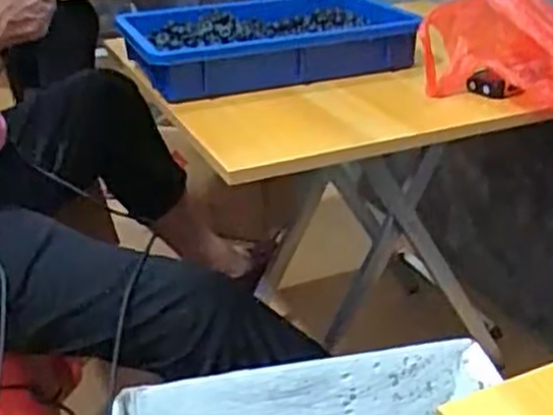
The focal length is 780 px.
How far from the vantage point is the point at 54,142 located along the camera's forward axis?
1508 mm

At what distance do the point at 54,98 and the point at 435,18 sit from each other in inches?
30.81

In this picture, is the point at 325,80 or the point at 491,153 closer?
the point at 325,80

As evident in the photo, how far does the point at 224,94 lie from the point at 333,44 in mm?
155

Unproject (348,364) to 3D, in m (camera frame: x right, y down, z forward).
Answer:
(0.077, 0.168, 0.839)

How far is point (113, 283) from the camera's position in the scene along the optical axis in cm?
84.3

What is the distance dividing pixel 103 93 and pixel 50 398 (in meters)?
0.642

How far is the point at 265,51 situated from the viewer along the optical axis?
96.6 cm

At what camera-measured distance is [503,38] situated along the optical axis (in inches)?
38.36

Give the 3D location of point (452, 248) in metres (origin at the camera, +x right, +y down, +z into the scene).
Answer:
(0.297, 0.069, 1.301)

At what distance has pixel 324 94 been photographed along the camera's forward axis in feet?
3.204

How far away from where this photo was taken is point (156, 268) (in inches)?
34.02

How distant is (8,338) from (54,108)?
73.3 centimetres

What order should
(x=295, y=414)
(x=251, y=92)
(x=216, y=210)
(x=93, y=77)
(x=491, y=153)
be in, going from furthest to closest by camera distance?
(x=216, y=210) > (x=93, y=77) > (x=491, y=153) > (x=251, y=92) > (x=295, y=414)

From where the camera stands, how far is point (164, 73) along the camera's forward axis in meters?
0.969

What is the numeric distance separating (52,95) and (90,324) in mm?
756

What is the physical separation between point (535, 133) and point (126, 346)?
25.82 inches

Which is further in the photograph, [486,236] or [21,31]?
[486,236]

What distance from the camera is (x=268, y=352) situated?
0.899 metres

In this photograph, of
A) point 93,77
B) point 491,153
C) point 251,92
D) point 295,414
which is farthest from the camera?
point 93,77

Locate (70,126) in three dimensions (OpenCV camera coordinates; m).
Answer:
(-0.383, -0.151, 1.486)

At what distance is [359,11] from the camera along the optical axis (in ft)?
3.751

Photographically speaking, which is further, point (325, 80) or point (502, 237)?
point (502, 237)
